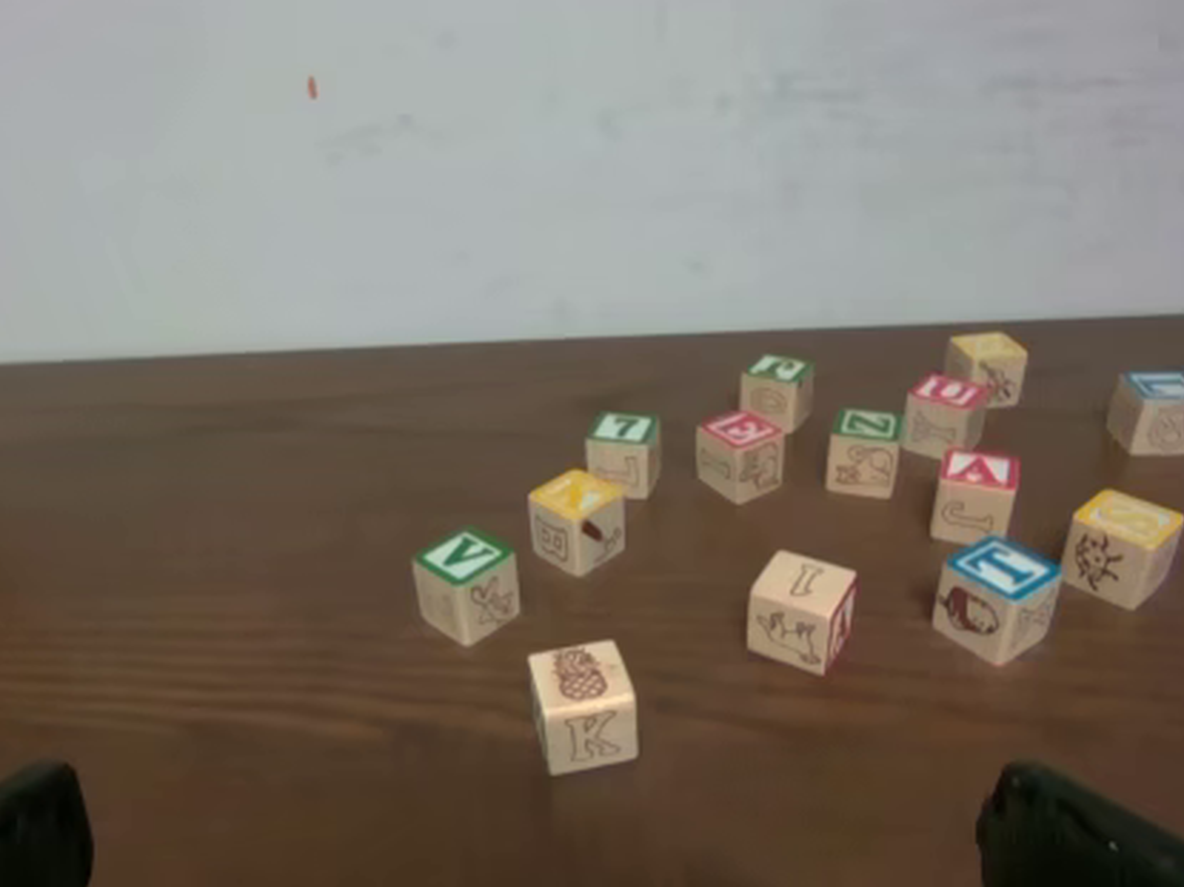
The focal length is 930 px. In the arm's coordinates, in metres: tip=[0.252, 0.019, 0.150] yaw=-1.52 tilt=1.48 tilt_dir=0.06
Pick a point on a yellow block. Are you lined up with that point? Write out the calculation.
Yellow block: pixel (1119, 514)
Where the gripper would land if lowered vertically: below the picture
Gap right in the picture ~ 0.219 m
Gap up in the picture ~ 0.233 m
Picture right, in the arm's axes = (cos(yaw), sin(yaw)) = (cos(-1.52), sin(-1.52)) = (0.051, -0.999)
Picture up, in the arm's axes = (-sin(yaw), cos(yaw)) = (0.999, 0.051)
Move = gap right * picture right + gap up * picture up = 0.219 * (0.051, -0.999) + 0.233 * (0.999, 0.051) = (0.244, -0.207) m
Target = tip + move = (0.252, 0.019) + (0.244, -0.207) = (0.496, -0.188) m
Length of the move = sqrt(0.244**2 + (-0.207)**2) = 0.320 m
Lined up (within 0.02 m)? 0.320 >= 0.02, so no
